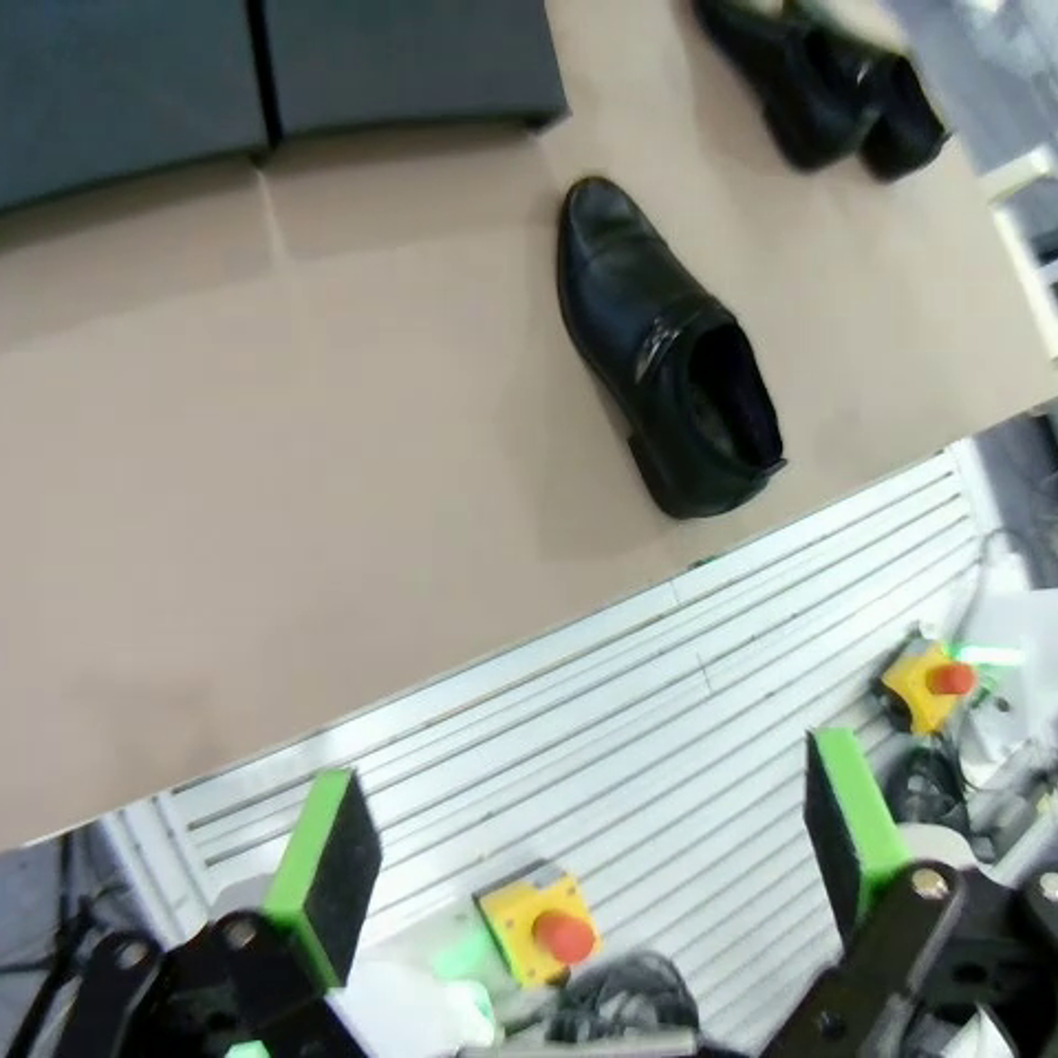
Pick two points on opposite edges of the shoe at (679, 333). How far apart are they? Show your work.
Real size ≈ 9.9 cm
Edge pixels: (598, 375), (725, 310)
Apparent size = √((725 − 598)² + (375 − 310)²) = 143 px
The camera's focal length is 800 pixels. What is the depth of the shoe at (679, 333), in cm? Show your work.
Distance from the camera = focal length × real size / apparent size = 800 × 9.9 / 143 = 55.4 cm
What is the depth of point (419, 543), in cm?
49.9
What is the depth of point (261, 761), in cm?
55.5
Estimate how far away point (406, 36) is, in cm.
45.8
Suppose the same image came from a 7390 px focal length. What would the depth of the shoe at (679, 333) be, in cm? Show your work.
Distance from the camera = focal length × real size / apparent size = 7390 × 9.9 / 143 = 511.6 cm
